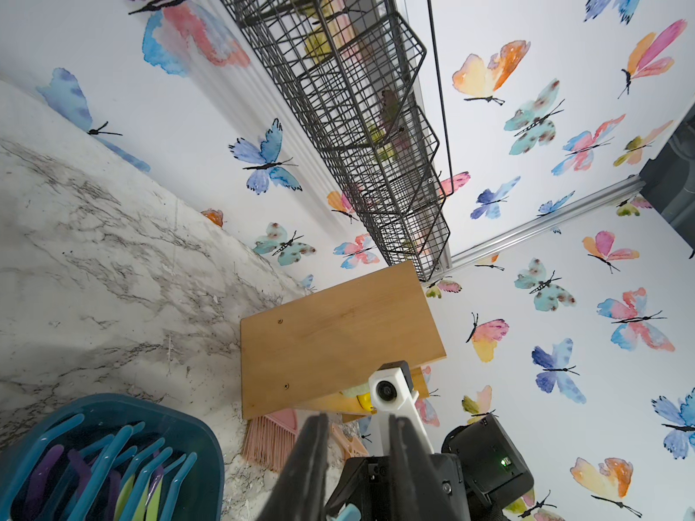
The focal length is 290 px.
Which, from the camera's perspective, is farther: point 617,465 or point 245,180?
point 617,465

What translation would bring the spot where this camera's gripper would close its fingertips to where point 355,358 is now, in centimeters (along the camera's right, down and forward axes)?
(1.1, 7.9, 31.9)

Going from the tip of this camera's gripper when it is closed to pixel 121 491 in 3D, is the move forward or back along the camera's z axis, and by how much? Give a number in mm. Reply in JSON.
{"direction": "forward", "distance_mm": 128}

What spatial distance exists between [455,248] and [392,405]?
0.661 metres

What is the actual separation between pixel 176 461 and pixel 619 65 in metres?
0.809

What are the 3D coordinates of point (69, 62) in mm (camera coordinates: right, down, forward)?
(-298, -199, 324)

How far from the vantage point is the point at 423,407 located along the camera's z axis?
0.789m

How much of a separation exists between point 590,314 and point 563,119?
1.488 ft

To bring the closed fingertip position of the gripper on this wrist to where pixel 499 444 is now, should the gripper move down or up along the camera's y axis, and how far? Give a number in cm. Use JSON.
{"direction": "down", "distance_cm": 11.2}

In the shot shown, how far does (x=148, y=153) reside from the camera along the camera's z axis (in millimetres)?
430

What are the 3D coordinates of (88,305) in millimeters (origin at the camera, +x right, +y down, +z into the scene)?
(-257, 42, 294)

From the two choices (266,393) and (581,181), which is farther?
(581,181)

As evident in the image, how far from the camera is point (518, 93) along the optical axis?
48.4cm

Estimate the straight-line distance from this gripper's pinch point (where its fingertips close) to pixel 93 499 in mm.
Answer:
230

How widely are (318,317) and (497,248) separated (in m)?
0.634

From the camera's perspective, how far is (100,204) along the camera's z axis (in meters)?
0.347

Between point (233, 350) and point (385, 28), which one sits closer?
point (385, 28)

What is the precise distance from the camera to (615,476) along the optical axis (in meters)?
0.593

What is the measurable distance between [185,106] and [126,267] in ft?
0.677

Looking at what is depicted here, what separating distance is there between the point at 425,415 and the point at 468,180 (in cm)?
57.6

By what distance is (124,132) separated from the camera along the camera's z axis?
0.398m

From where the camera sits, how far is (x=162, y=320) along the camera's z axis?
364mm

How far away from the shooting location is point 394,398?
0.263 meters

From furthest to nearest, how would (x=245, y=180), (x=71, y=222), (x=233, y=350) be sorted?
(x=245, y=180), (x=233, y=350), (x=71, y=222)

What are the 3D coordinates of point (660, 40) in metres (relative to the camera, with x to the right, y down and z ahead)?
(0.499, -0.330, 0.462)

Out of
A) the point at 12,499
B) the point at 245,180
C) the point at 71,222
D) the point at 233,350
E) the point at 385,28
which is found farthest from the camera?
the point at 245,180

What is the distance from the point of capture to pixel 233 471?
1.237 feet
